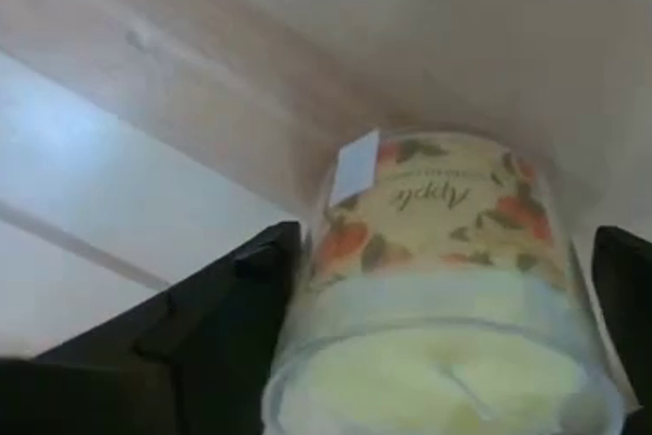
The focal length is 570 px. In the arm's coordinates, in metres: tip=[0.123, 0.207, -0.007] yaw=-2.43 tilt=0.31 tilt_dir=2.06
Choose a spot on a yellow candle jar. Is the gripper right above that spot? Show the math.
Yellow candle jar: at (437, 297)
Going straight down, the gripper lands at: (451, 245)
Error right in the picture ≈ -0.003 m
Error up in the picture ≈ 0.017 m (measured parallel to the ground, though from here the point appears below the landing spot)
Picture right, in the arm's axes = (cos(yaw), sin(yaw)) = (cos(-2.43), sin(-2.43)) = (-0.757, -0.653)
Picture up, in the arm's axes = (-sin(yaw), cos(yaw)) = (0.653, -0.757)
Move = error right · picture right + error up · picture up = -0.003 · (-0.757, -0.653) + 0.017 · (0.653, -0.757) = (0.013, -0.011) m
Target = tip + move = (0.123, 0.207) + (0.013, -0.011) = (0.136, 0.196) m
Length of the move = √(0.013² + (-0.011)²) = 0.017 m
Lined up (within 0.02 m)? 0.017 < 0.02, so yes
